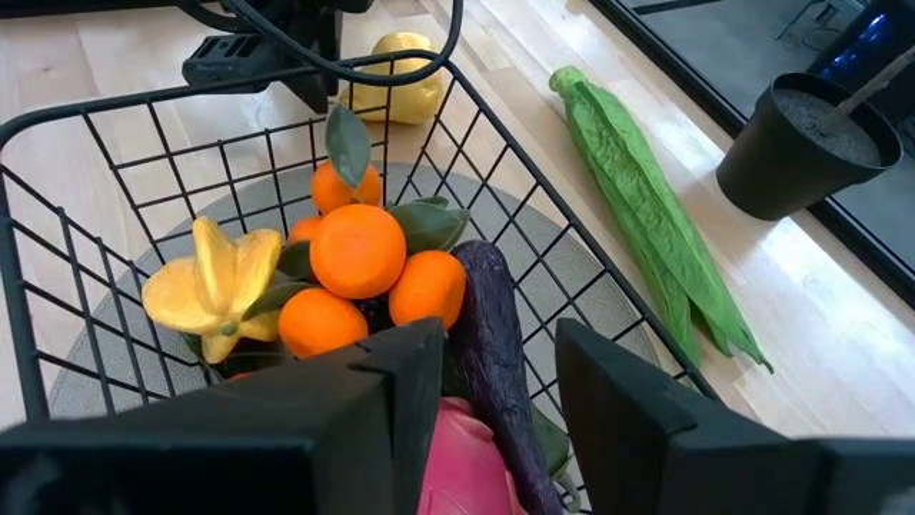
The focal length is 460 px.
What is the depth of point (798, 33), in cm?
314.1
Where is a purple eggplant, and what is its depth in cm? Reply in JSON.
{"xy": [483, 335], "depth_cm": 22.9}
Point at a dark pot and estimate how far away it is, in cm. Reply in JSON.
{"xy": [779, 172], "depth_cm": 42.0}
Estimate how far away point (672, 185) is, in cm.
46.5
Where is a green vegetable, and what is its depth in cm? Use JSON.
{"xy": [668, 249], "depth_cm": 35.4}
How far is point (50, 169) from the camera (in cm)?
32.1
